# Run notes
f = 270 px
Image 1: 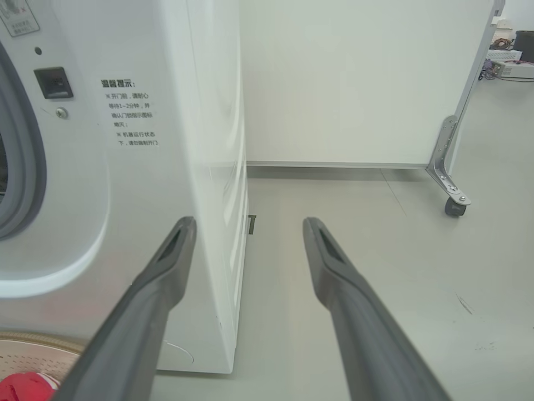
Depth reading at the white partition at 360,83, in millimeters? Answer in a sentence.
Measured from the camera, the white partition at 360,83 is 696 mm away.
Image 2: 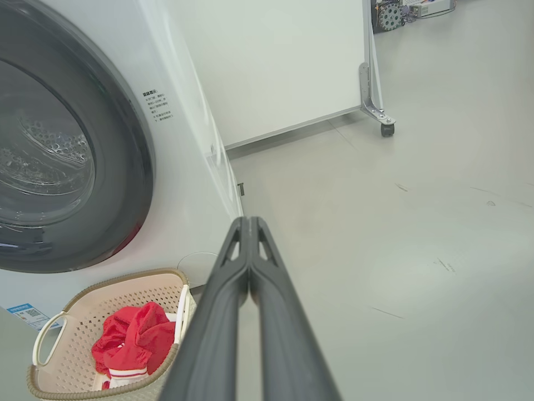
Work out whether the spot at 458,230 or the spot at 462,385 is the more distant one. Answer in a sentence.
Between the spot at 458,230 and the spot at 462,385, the object deeper in the scene is the spot at 458,230.
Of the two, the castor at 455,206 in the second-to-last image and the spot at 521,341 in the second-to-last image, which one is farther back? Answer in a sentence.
For the castor at 455,206 in the second-to-last image versus the spot at 521,341 in the second-to-last image, the deeper object is the castor at 455,206 in the second-to-last image.
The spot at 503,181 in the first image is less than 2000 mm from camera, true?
Yes
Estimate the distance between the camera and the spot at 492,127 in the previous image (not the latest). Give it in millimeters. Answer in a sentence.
The distance between the lens and the spot at 492,127 in the previous image (not the latest) is 1239 mm.
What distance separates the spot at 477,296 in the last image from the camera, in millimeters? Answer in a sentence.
The camera sees the spot at 477,296 in the last image at a depth of 471 mm.
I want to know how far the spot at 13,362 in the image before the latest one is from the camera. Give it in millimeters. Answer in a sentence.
The distance between the camera and the spot at 13,362 in the image before the latest one comes out to 325 mm.
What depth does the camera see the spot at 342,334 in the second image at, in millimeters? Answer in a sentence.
The spot at 342,334 in the second image sits 474 mm from the camera.
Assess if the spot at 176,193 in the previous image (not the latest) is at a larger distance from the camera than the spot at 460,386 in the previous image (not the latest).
No
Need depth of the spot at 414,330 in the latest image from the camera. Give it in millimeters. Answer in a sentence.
The camera sees the spot at 414,330 in the latest image at a depth of 454 mm.
